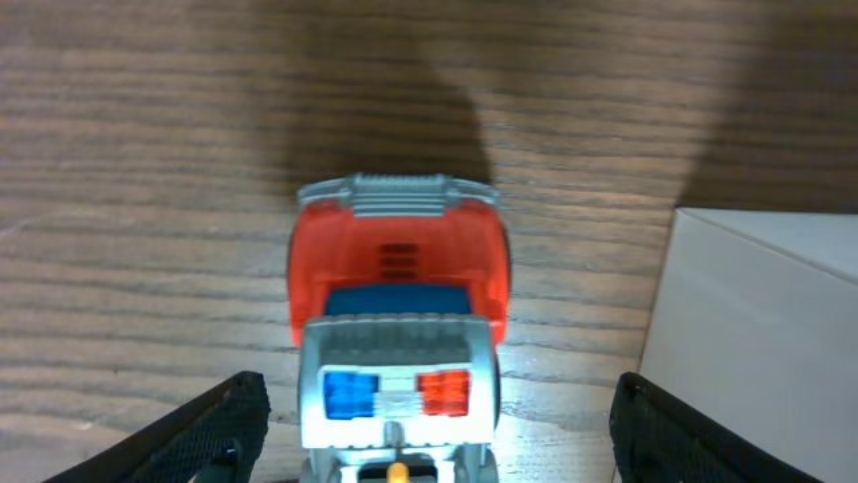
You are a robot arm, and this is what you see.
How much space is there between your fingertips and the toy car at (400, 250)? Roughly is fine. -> 3 cm
